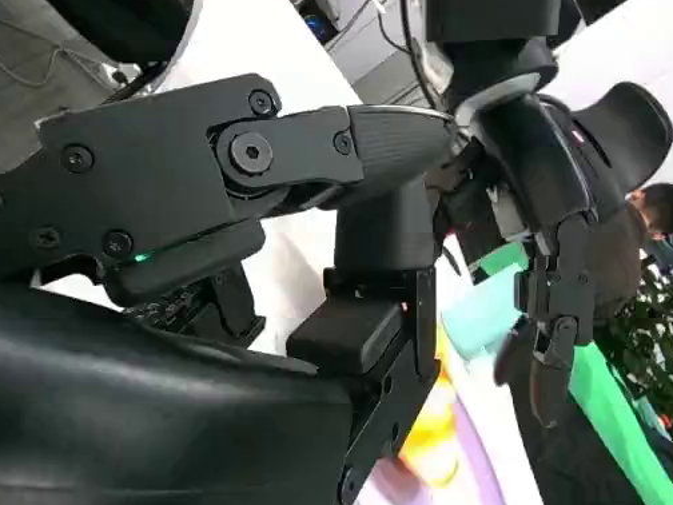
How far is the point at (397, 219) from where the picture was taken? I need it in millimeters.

Close to 138 millimeters.

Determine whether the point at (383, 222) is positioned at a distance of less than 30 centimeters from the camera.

yes

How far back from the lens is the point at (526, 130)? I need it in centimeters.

That's 23.4 centimeters.

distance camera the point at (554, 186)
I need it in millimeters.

Somewhere near 227 millimeters.

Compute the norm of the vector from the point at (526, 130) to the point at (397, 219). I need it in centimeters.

Roughly 12.7 centimeters.

